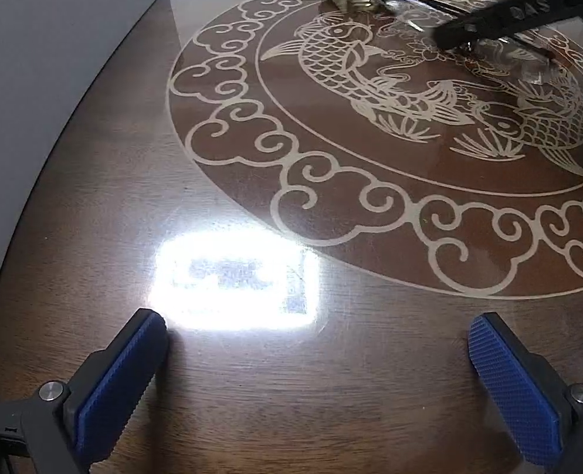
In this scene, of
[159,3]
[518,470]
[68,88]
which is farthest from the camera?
[159,3]

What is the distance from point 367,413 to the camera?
0.105m

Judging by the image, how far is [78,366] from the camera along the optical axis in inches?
4.63

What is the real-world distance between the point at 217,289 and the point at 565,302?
0.139m

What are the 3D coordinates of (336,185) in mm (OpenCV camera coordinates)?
(19, -22, 153)

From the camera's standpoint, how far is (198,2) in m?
0.279

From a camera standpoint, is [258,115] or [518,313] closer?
[518,313]

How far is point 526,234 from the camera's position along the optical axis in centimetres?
13.2

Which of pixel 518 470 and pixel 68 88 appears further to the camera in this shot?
pixel 68 88

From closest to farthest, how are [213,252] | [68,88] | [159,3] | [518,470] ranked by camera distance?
[518,470], [213,252], [68,88], [159,3]

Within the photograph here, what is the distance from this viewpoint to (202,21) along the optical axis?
0.253 meters

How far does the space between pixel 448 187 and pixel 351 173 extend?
0.044 m

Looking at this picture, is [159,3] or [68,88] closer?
[68,88]

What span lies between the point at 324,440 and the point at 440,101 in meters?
0.176

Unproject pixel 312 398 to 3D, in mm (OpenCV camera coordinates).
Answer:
(6, 52, 109)

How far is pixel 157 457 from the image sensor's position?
3.93 inches

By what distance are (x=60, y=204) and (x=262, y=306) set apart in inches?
4.81

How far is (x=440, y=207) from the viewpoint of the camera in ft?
0.469

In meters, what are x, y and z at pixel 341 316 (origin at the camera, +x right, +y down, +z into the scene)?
(0.017, 0.028, 0.123)

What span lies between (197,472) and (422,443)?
0.239 feet

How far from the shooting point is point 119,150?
0.580 feet

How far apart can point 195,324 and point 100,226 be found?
69mm

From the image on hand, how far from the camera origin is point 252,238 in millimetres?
142
